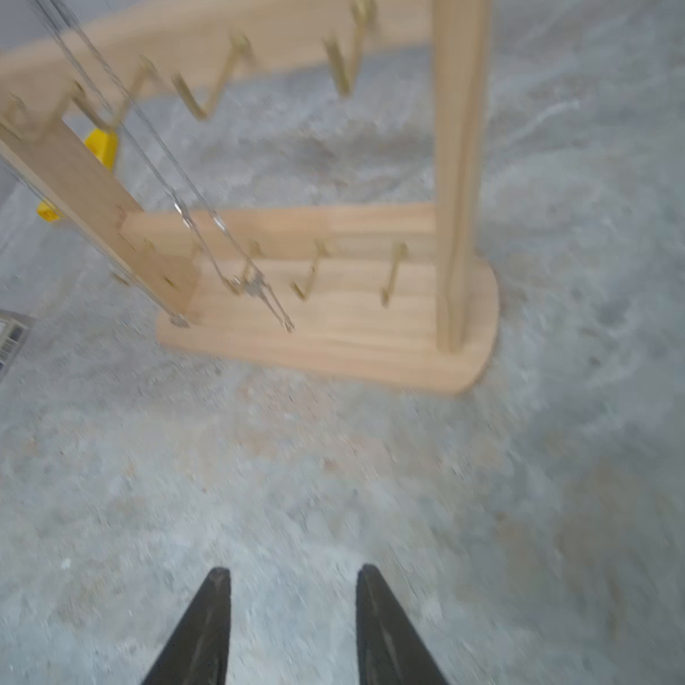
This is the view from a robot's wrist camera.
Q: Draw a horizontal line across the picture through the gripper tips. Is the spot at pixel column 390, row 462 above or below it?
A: In the picture, the spot at pixel column 390, row 462 is above the gripper tips.
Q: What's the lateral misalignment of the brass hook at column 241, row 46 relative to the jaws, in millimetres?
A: To be in line with the brass hook at column 241, row 46, the fingertips should slide 17 mm left.
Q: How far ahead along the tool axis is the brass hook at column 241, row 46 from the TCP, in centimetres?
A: The fingertips would come level with the brass hook at column 241, row 46 after a forward move of 8.4 cm.
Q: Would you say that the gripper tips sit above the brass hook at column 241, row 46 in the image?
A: No.
